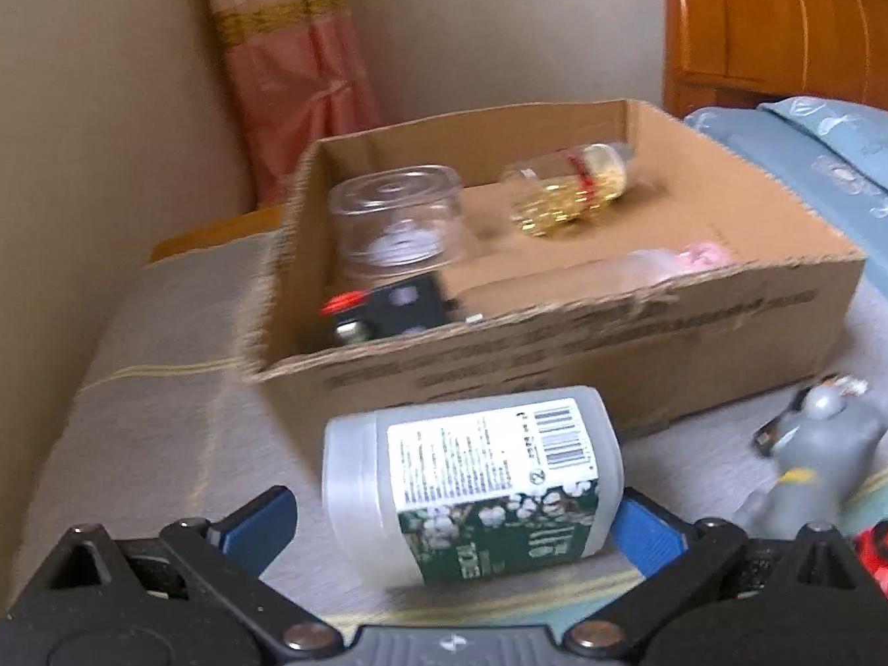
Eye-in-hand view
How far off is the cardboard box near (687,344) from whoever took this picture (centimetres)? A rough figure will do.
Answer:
That's 16 centimetres.
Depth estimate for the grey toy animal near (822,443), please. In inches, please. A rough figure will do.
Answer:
The depth is 5 inches.
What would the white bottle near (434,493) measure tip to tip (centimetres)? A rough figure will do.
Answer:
Maybe 8 centimetres.
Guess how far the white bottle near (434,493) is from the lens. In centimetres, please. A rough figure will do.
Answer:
12 centimetres from the camera.
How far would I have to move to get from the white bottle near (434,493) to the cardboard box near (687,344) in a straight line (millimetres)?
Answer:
Roughly 107 millimetres in a straight line.
